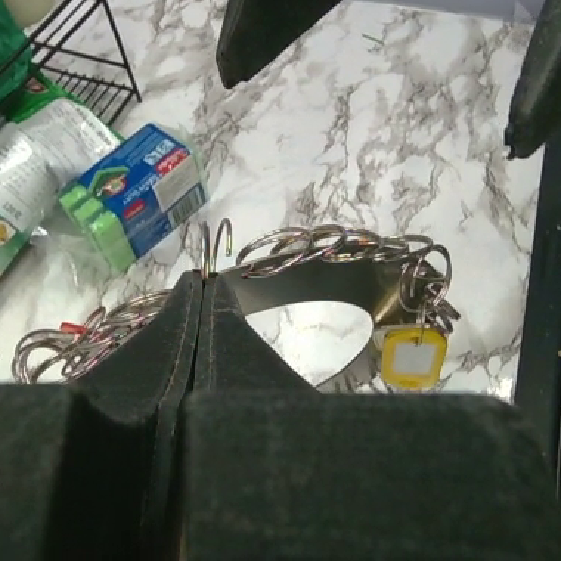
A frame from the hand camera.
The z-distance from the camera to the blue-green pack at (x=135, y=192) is 50.3 cm.
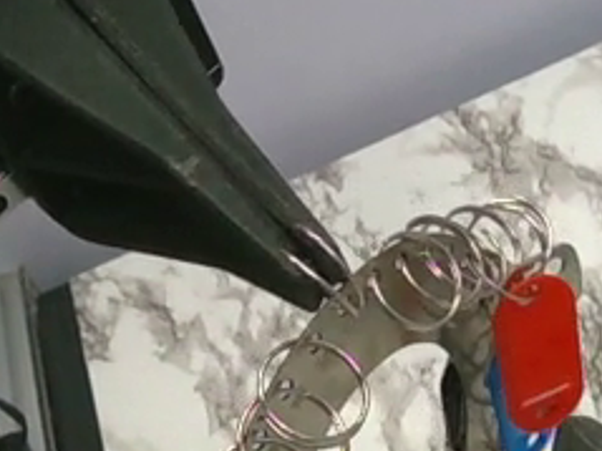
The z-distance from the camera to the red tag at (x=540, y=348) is 20.3 cm.
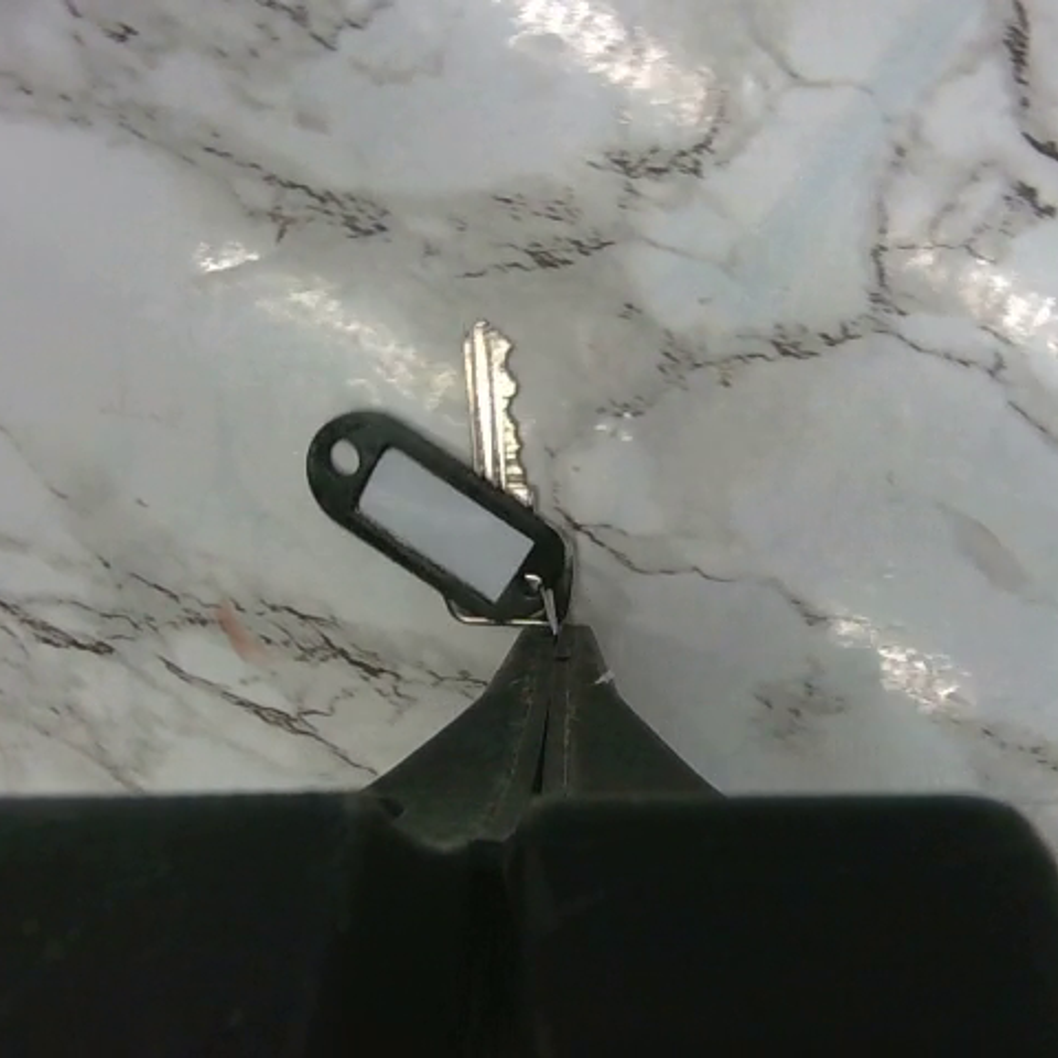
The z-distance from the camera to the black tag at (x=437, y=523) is 15.1 cm.
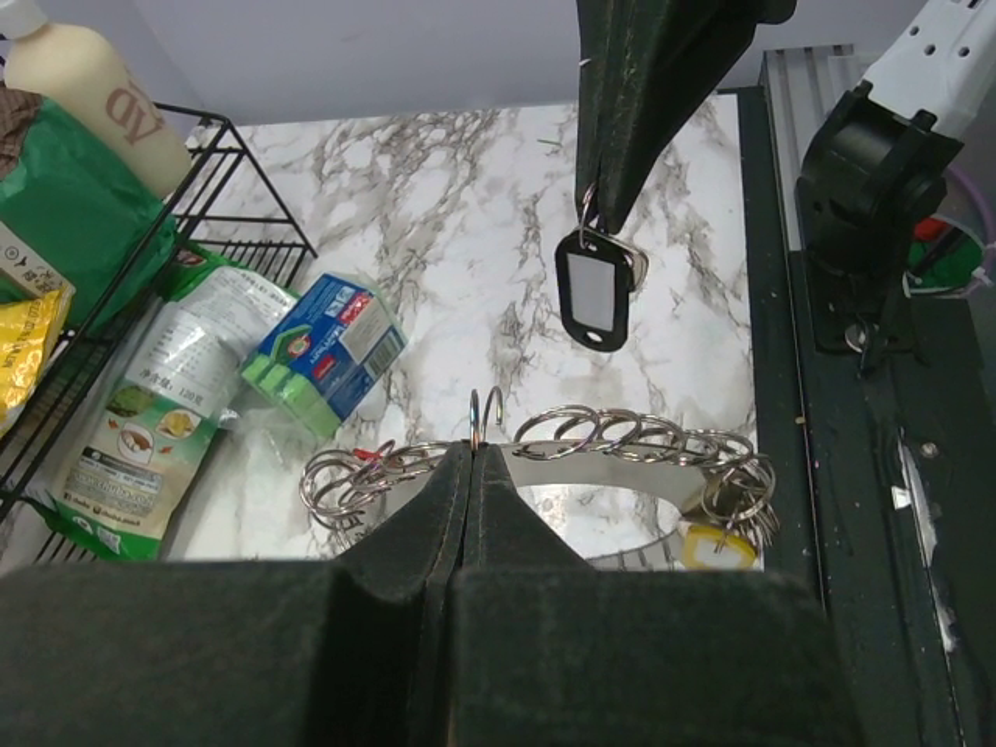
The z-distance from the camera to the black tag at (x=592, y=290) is 18.0 cm.
